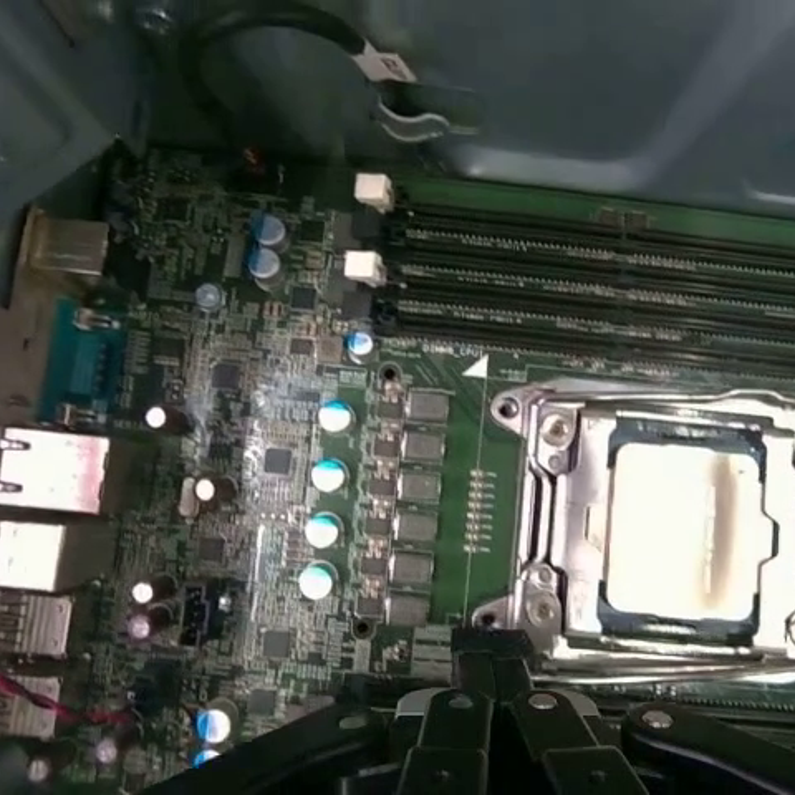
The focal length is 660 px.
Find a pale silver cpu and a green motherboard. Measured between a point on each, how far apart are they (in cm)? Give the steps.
Pale silver cpu: pixel (673, 558), depth ≈ 16.9 cm
Green motherboard: pixel (254, 360), depth ≈ 17.6 cm
Gap in the image plane ≈ 12.2 cm
Depth gap = 17.6 - 16.9 = 0.7 cm
Straight-line distance = √(gap in the image plane² + depth gap²) = √(12.2² + 0.7²) = 12.2 cm
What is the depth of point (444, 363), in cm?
17.9
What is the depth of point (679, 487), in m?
0.17
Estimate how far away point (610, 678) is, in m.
0.17
